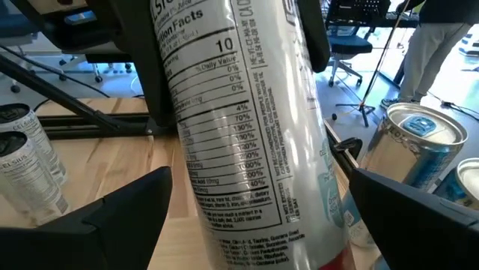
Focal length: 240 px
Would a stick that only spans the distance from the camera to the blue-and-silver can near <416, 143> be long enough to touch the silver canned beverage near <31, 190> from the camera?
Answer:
No
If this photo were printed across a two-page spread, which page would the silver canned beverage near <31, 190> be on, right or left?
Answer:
Left
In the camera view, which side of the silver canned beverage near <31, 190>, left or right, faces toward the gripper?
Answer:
Right
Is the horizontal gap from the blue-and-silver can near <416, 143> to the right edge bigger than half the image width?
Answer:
No
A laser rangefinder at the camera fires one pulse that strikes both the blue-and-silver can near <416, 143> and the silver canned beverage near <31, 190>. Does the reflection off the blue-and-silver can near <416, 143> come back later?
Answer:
No
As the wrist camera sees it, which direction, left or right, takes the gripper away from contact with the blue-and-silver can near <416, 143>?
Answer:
Left
